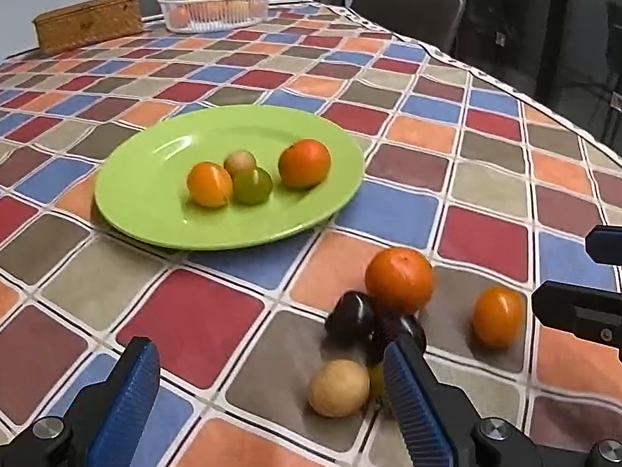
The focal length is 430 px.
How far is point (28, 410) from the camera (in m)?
0.195
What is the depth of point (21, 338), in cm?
23.3
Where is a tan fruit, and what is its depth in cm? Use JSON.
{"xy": [338, 387], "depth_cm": 18.1}
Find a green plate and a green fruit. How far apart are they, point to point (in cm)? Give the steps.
Green plate: at (151, 207), depth ≈ 31.7 cm
Green fruit: at (253, 185), depth ≈ 31.2 cm
Gap across the image ≈ 7.9 cm
Depth gap = 31.7 - 31.2 = 0.5 cm
Distance = √(gap across the image² + depth gap²) = √(7.9² + 0.5²) = 7.9 cm
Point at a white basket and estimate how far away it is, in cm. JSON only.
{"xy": [215, 7], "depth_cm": 80.0}
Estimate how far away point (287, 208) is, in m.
0.307
